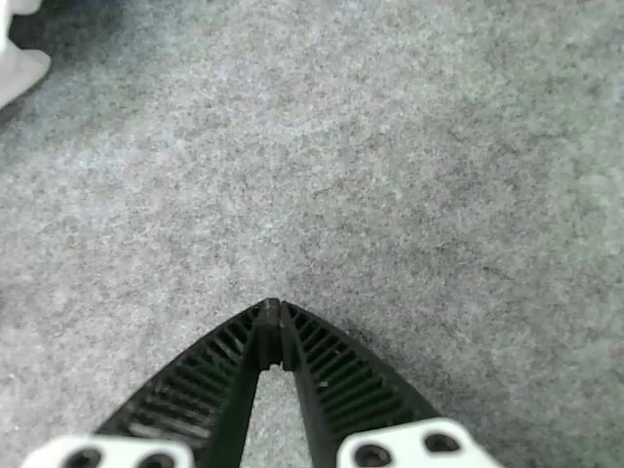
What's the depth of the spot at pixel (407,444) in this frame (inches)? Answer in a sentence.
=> The distance from the camera to the spot at pixel (407,444) is 2.8 in.
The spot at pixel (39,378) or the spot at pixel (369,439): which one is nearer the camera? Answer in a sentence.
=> Of the spot at pixel (39,378) and the spot at pixel (369,439), the shallower in depth is the spot at pixel (369,439).
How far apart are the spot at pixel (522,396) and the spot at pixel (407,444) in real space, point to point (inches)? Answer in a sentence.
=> The direct distance between the spot at pixel (522,396) and the spot at pixel (407,444) works out to 2.7 in.
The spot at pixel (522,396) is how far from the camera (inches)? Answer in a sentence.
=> The camera sees the spot at pixel (522,396) at a depth of 4.8 in.
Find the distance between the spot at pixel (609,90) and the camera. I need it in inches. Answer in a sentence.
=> The distance between the lens and the spot at pixel (609,90) is 4.9 in.
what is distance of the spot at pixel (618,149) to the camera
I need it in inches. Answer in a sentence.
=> Looking through the camera, the spot at pixel (618,149) is about 4.9 in away.
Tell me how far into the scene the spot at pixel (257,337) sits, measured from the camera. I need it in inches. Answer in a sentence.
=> The estimated depth of the spot at pixel (257,337) from the camera is 4.4 in.
